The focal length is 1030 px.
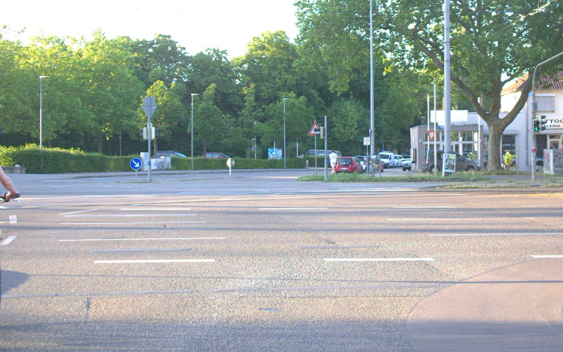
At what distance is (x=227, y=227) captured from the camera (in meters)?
18.4

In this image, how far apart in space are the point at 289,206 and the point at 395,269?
9883 mm

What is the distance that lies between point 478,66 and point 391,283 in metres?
48.8

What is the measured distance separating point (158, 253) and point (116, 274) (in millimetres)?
2194

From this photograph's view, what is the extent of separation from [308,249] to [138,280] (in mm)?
3956

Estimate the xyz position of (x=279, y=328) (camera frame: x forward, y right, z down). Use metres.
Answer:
(8.79, -0.02, 1.29)

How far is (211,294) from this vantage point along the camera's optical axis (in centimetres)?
1071

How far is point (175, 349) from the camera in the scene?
781cm

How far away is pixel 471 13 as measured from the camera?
186 ft

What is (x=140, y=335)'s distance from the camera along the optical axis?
8.33 meters

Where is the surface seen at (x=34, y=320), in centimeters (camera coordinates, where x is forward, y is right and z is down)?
(903, -218, 126)

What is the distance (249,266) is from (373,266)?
1627 mm

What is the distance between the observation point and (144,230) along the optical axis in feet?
57.9

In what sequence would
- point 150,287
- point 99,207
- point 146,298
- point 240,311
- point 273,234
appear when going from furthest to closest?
1. point 99,207
2. point 273,234
3. point 150,287
4. point 146,298
5. point 240,311

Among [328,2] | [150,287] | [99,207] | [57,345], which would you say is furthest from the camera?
[328,2]

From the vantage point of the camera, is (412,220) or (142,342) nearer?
(142,342)

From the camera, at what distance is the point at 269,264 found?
1334cm

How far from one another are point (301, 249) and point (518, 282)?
4.01m

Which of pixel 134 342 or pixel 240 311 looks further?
pixel 240 311

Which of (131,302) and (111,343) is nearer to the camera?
(111,343)

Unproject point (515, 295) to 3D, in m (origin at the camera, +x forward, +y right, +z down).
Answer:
(10.89, 2.48, 1.26)

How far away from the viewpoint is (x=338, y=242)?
16.1 meters

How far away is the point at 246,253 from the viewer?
1449cm
